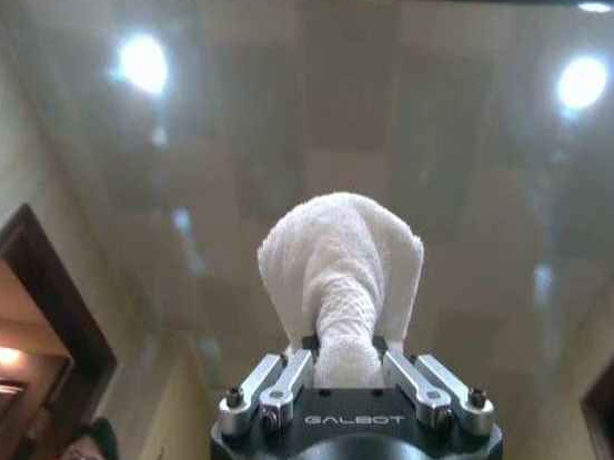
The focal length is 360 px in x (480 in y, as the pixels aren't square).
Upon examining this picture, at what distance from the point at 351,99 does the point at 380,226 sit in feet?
2.757

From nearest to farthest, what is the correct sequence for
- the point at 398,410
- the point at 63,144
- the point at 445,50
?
the point at 398,410 < the point at 445,50 < the point at 63,144

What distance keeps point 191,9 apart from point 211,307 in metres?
0.945

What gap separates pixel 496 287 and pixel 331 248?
127.7 centimetres

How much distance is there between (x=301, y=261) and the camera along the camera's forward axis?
20.6 cm

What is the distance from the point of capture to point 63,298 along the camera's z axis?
1.351 meters

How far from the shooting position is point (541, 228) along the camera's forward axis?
1.110 metres

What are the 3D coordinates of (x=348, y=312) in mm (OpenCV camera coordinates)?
(21, 31, 178)

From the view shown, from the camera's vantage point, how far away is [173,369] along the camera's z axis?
1667 mm

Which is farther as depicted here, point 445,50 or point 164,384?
point 164,384

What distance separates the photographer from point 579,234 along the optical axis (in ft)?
3.598

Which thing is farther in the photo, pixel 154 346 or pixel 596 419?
pixel 154 346

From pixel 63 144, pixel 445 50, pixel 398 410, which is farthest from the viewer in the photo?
pixel 63 144

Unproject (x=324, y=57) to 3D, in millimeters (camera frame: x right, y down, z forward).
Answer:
(50, -347, 956)

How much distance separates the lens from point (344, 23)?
90.4cm

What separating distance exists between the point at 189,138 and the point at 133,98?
182 millimetres

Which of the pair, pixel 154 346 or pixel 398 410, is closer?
pixel 398 410

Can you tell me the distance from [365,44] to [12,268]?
1.312 m

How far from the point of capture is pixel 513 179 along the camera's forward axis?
1.040m

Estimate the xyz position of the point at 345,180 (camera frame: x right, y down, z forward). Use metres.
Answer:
(0.128, -0.120, 1.140)

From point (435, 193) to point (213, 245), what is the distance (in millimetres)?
823

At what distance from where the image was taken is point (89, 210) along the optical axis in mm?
1407

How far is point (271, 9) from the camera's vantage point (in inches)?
36.22
